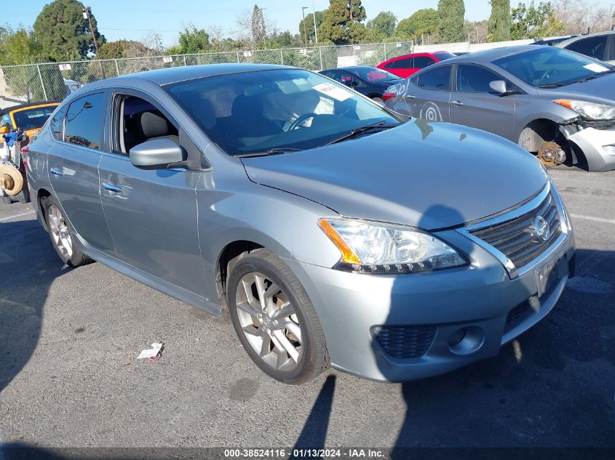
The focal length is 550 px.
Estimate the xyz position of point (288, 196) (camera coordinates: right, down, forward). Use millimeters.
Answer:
(-95, -168, 2760)

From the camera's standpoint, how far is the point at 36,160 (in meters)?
5.10

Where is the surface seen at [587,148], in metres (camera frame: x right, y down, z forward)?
(3.18, -0.92, 6.25)

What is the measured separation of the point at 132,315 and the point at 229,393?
4.81 feet

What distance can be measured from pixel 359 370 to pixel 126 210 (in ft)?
6.71

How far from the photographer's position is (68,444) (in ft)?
9.20

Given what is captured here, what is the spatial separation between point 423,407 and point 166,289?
6.23 feet

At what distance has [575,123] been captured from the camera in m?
6.32

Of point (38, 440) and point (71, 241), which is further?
point (71, 241)

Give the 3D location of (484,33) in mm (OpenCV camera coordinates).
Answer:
(20410, -22762, 63562)

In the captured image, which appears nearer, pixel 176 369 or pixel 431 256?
pixel 431 256

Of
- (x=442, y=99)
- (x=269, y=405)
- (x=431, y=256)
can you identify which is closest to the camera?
(x=431, y=256)

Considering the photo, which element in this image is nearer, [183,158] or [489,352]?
[489,352]

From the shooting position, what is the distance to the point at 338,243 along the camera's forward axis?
2.54 meters

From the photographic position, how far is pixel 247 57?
26.9 metres

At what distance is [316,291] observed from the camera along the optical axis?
2.60 meters

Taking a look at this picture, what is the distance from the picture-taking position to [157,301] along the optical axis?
14.5 feet

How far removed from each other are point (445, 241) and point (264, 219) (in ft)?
2.95

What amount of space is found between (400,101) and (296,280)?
666cm

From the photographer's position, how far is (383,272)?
8.15 ft

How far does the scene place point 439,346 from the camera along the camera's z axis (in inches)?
99.7

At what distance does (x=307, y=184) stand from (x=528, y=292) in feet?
3.91

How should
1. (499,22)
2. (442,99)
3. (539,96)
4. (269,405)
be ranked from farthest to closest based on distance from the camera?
(499,22) → (442,99) → (539,96) → (269,405)
